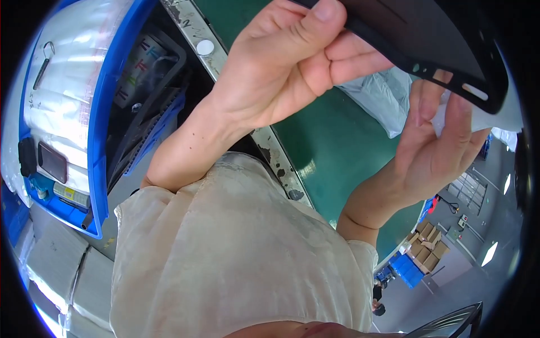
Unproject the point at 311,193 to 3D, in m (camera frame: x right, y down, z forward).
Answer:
(0.129, 0.059, 0.466)

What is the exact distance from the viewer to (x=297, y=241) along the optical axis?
217mm

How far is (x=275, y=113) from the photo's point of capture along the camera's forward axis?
12.3cm

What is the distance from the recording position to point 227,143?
165 mm

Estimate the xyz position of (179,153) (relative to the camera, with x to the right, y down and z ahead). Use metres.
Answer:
(-0.096, -0.021, 0.176)

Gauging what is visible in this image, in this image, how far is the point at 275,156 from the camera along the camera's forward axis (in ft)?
1.166

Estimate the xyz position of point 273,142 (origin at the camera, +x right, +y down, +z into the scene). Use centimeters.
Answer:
(1.7, -5.9, 33.8)

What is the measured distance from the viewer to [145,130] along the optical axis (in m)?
0.523

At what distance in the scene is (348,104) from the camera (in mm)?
356

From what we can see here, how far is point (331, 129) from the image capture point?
38.8 cm

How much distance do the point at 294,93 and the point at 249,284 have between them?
6.78 inches

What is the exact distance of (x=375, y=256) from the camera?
235 millimetres

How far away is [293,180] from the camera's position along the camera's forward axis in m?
0.398
